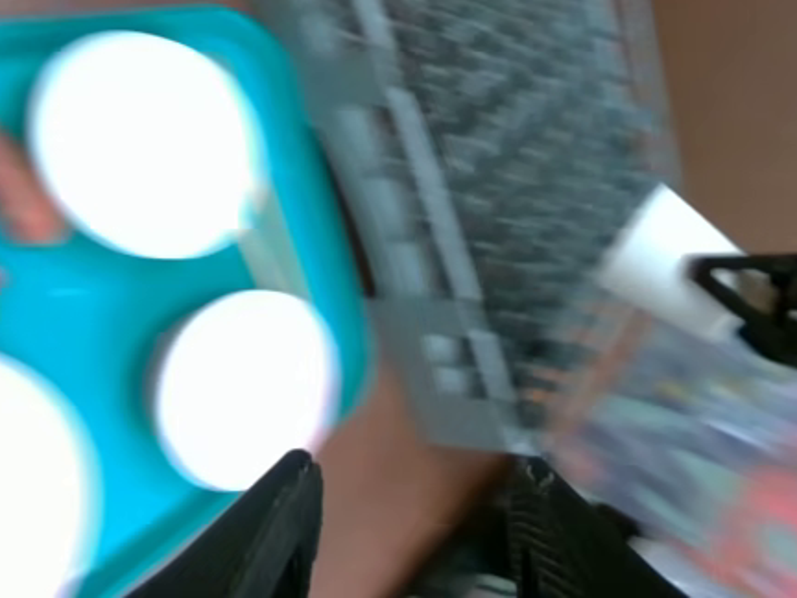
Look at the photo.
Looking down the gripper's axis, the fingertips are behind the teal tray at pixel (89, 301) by 22.0 centimetres.
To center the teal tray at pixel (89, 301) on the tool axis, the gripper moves 18.3 centimetres left and 9.2 centimetres down.
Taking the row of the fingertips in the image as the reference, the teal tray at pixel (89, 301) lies above it.
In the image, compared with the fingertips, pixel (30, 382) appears higher.
